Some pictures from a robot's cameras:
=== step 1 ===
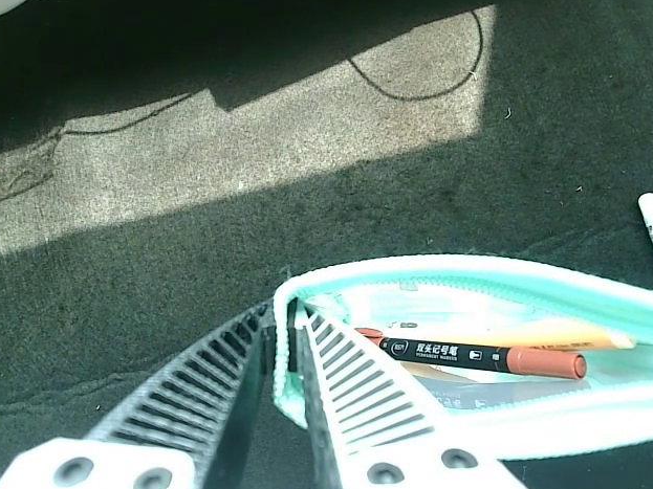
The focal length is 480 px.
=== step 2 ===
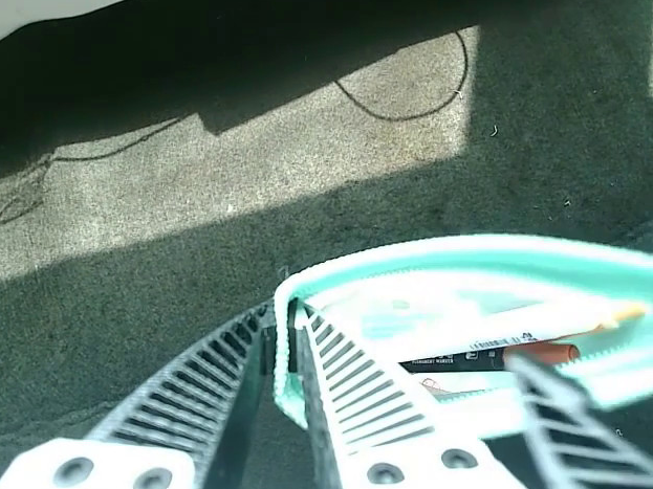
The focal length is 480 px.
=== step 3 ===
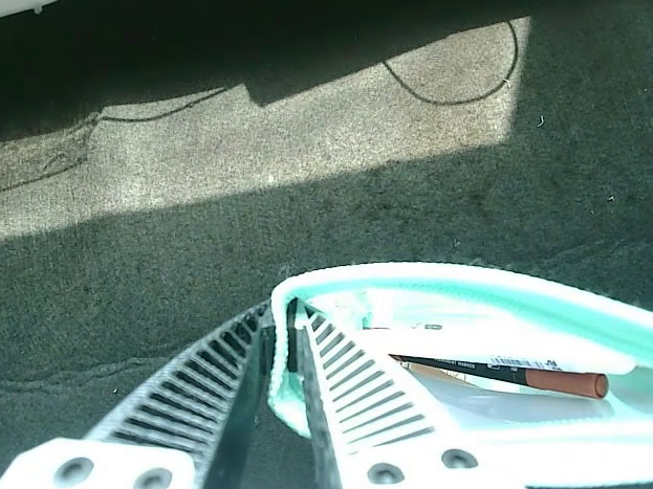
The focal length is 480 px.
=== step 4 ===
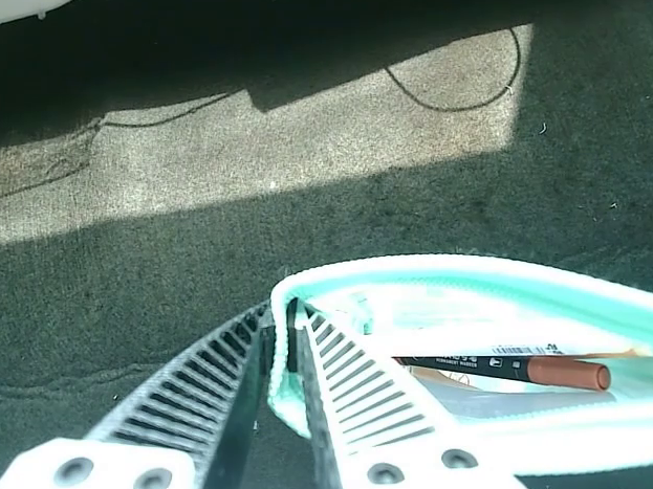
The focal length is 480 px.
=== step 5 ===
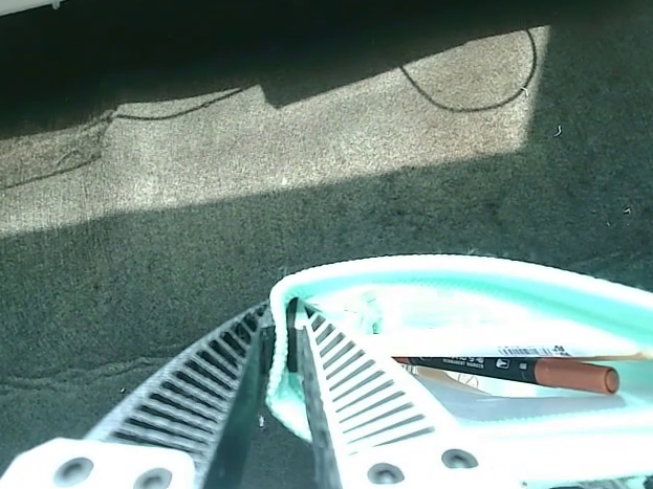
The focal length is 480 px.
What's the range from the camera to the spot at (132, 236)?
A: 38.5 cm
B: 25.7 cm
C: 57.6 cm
B
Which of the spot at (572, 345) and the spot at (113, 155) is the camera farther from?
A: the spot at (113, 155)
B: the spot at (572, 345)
A
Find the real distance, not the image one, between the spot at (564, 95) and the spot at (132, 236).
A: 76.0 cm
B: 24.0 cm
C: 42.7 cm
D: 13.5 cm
B
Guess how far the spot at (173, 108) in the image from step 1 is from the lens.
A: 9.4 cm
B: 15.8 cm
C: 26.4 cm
C
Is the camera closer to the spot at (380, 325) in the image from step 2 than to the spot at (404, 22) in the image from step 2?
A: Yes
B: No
A
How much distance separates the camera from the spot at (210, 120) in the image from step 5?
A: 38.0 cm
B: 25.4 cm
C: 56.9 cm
B
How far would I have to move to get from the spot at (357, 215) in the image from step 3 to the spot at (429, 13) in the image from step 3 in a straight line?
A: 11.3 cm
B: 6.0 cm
A
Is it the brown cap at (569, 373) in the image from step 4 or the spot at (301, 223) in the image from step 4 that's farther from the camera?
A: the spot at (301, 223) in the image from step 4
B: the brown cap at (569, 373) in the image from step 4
A
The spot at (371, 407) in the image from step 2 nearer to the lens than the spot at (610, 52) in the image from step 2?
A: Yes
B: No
A
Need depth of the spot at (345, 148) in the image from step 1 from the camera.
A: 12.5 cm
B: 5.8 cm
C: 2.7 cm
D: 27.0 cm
D
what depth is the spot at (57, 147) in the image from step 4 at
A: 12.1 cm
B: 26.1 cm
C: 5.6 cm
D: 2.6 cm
B
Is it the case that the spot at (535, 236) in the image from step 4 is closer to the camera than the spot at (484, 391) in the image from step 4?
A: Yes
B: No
B
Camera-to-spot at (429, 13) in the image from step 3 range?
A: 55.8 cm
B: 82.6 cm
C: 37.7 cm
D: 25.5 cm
D
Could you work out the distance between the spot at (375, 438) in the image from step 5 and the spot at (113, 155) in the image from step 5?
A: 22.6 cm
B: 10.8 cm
A
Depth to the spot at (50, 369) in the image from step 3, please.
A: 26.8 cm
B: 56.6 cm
A
